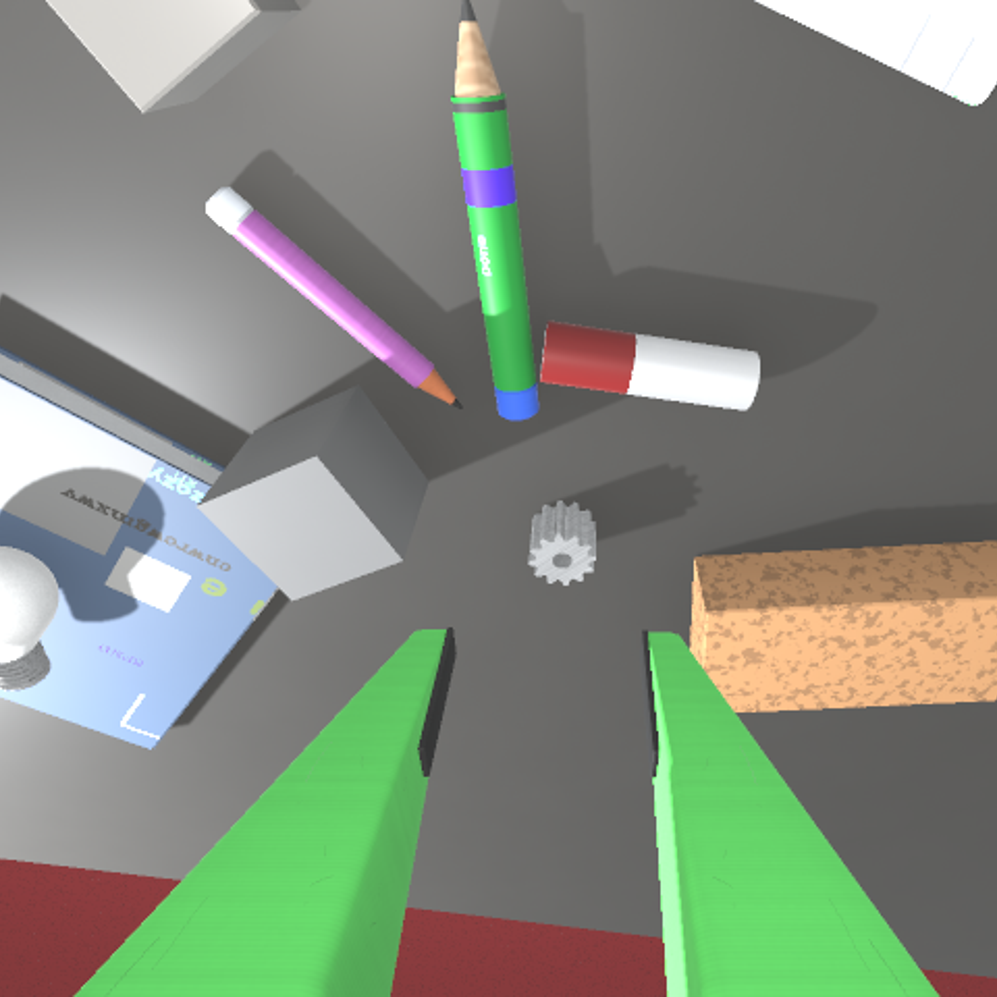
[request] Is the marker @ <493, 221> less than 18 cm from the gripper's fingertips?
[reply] Yes
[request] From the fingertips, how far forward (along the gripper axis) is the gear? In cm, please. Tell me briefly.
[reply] I'd say 11.0 cm.
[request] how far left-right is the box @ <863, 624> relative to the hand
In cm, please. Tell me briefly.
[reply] Probably 10.6 cm right.
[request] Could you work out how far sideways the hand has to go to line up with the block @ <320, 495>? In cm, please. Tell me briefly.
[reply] 7.0 cm left.
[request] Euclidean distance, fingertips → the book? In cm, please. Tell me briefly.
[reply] Approximately 21.7 cm.
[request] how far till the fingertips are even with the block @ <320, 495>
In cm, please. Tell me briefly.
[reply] Something like 8.4 cm.
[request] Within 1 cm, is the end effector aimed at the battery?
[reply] No
